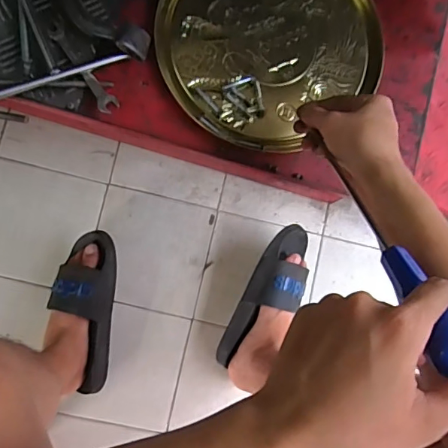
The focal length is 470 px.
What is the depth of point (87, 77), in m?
0.52
